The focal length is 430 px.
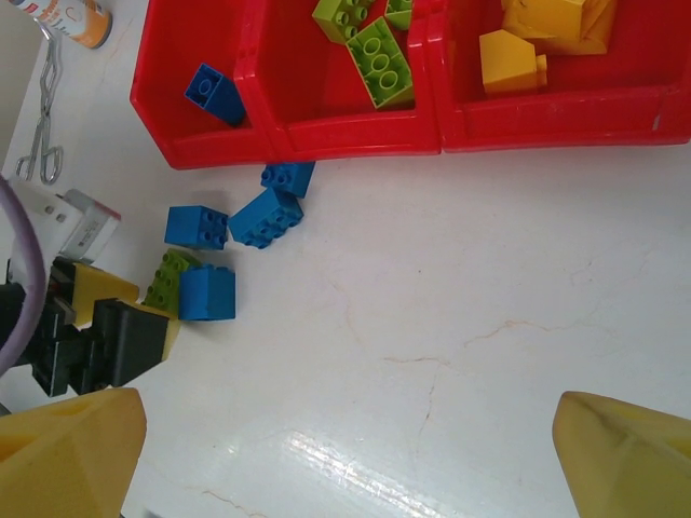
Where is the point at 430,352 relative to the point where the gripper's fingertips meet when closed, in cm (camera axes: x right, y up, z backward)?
(5.4, -2.6, -17.5)

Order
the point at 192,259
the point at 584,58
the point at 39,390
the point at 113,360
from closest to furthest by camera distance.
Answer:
the point at 584,58 → the point at 113,360 → the point at 192,259 → the point at 39,390

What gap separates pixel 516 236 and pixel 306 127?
0.152 m

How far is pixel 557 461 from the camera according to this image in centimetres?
22.7

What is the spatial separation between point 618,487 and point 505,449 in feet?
0.606

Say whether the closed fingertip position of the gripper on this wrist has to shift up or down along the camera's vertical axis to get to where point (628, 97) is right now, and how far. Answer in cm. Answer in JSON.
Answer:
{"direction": "up", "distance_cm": 11.0}

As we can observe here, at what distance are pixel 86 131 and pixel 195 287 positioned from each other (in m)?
0.309

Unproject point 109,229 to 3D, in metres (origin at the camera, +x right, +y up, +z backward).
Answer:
(-0.166, 0.021, -0.300)

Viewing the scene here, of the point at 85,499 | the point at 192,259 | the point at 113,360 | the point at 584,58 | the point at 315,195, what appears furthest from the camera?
the point at 192,259

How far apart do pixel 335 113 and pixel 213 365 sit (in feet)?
0.742

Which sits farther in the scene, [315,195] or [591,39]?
[315,195]

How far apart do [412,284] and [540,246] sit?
81 mm

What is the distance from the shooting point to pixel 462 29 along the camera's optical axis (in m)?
0.230

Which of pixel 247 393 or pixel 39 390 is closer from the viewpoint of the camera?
pixel 247 393

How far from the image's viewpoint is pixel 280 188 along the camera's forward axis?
0.323m

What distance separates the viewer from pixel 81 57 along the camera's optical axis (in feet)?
1.753

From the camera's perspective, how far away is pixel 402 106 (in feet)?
0.942

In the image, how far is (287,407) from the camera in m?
0.312

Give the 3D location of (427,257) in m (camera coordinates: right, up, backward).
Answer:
(0.055, 0.001, -0.280)

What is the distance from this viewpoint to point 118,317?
0.924 ft

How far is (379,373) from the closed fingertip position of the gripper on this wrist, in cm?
19.5

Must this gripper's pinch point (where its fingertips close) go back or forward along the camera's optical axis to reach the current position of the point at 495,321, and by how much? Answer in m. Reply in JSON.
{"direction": "forward", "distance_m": 0.160}

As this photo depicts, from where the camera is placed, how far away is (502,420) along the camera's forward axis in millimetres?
243

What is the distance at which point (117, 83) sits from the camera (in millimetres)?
487

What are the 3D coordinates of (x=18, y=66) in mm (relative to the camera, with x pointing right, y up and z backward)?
(-479, 284, -620)

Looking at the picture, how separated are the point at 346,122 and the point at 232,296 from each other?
0.551 ft

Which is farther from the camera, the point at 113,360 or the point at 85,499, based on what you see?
the point at 113,360
